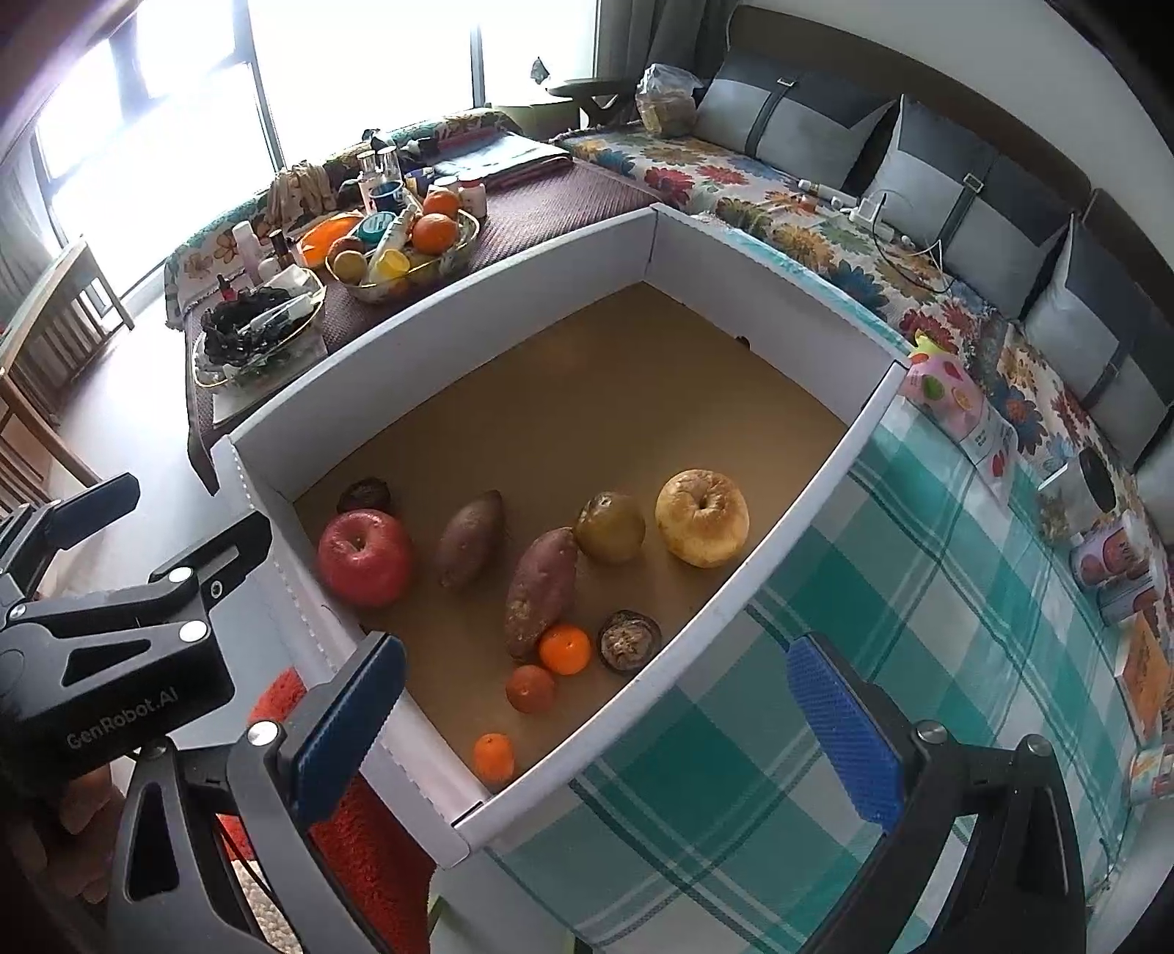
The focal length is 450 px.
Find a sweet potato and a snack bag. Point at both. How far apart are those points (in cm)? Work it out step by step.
Sweet potato: pixel (540, 594), depth ≈ 27.2 cm
Snack bag: pixel (939, 385), depth ≈ 38.6 cm
Gap across the image ≈ 46.2 cm
Depth gap = 38.6 - 27.2 = 11.4 cm
Distance = √(gap across the image² + depth gap²) = √(46.2² + 11.4²) = 47.6 cm
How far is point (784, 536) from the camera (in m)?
0.229
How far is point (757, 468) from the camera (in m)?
0.361
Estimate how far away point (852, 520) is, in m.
0.350
